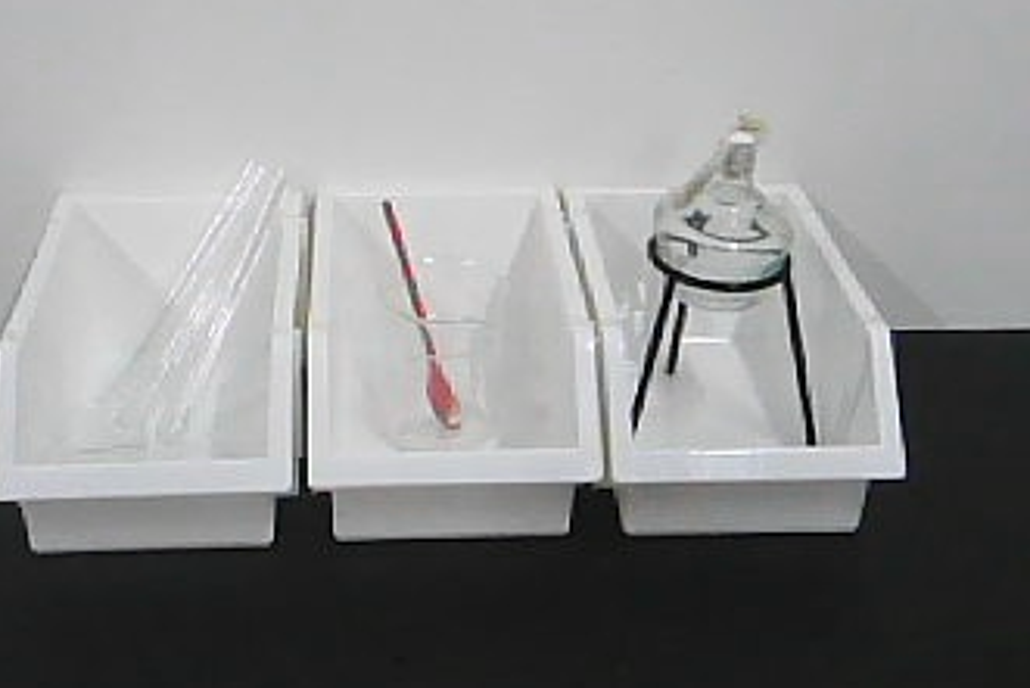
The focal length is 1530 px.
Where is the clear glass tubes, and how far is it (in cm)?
(210, 306), 97.0 cm
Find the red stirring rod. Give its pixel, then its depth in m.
(440, 384), 0.928 m
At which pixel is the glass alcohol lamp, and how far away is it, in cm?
(723, 207), 85.1 cm
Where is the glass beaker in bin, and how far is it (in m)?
(437, 365), 0.927 m
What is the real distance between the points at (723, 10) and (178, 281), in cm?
38.1
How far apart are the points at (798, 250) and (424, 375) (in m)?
0.237
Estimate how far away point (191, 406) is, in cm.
92.4
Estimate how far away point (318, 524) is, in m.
0.849
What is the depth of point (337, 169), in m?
0.976
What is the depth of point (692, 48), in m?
0.947
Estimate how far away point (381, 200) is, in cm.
97.8
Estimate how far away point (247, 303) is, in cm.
98.3
